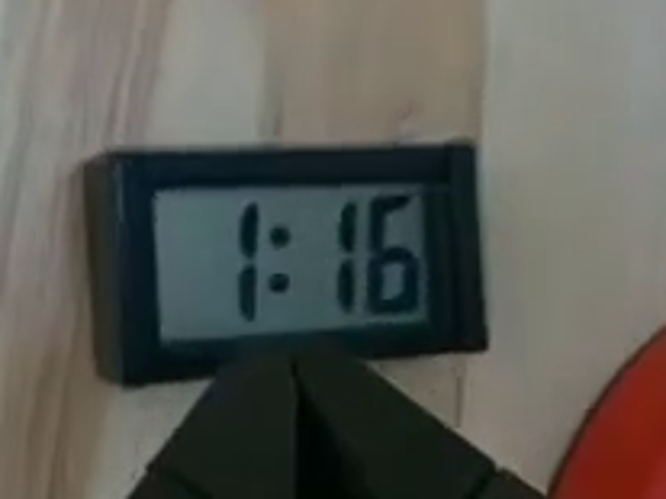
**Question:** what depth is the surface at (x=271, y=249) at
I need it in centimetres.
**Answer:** Roughly 15.3 cm.

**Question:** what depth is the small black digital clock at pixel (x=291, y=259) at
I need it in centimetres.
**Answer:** Roughly 15.5 cm.

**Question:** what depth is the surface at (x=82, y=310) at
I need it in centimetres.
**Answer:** Roughly 15.5 cm.

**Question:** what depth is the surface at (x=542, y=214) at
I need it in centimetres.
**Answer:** Roughly 19.3 cm.

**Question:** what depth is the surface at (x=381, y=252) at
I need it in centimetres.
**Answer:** Roughly 16.2 cm.

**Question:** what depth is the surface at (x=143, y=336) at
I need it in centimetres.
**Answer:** Roughly 14.6 cm.

